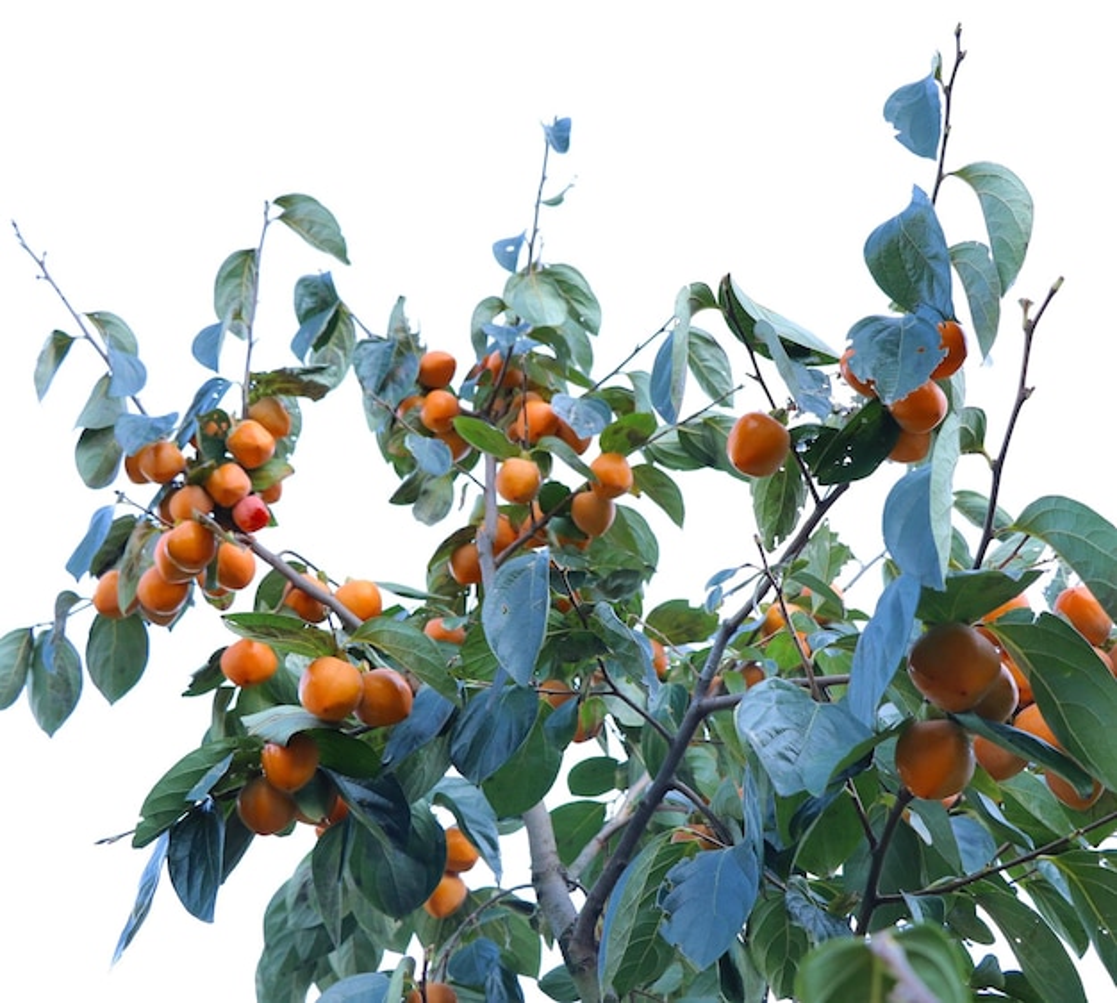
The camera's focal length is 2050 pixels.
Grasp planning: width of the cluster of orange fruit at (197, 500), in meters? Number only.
0.15

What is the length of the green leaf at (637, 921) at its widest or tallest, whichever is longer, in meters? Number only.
0.14

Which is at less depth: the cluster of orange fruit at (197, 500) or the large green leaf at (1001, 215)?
large green leaf

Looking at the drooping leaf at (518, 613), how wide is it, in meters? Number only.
0.05

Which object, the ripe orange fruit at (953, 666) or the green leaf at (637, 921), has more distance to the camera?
green leaf

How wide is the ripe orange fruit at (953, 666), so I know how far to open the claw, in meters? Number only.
0.06

